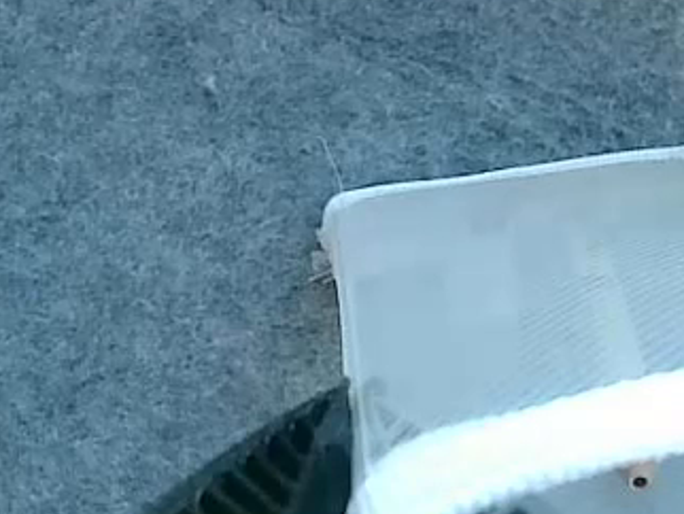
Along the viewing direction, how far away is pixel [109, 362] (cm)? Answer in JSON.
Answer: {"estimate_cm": 24.7}
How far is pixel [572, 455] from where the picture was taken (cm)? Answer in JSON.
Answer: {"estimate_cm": 9.9}
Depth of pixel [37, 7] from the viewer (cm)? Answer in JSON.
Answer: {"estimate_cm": 26.1}
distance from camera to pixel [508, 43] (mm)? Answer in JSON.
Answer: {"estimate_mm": 253}
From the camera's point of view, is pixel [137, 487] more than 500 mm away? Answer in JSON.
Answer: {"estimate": false}
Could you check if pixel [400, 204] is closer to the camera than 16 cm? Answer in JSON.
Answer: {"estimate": false}
